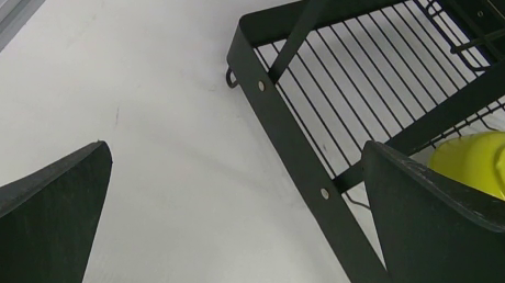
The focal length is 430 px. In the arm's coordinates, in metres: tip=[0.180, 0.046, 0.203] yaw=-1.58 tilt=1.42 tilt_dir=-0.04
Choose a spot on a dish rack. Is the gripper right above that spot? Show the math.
Dish rack: at (416, 58)
Going straight down, the gripper lands at: (184, 257)
Error right in the image: about 0.235 m
Error up in the image: about 0.212 m
Image right, in the arm's axes = (cos(yaw), sin(yaw)) = (cos(-1.58), sin(-1.58)) = (-0.009, -1.000)
Image up, in the arm's axes = (-sin(yaw), cos(yaw)) = (1.000, -0.009)
Move = error right * image right + error up * image up = 0.235 * (-0.009, -1.000) + 0.212 * (1.000, -0.009) = (0.210, -0.237) m
Goal = tip + move = (0.180, 0.046) + (0.210, -0.237) = (0.390, -0.191) m
Distance to move = sqrt(0.210^2 + (-0.237)^2) = 0.317 m
Lined up (within 0.02 m)? 0.317 >= 0.02, so no
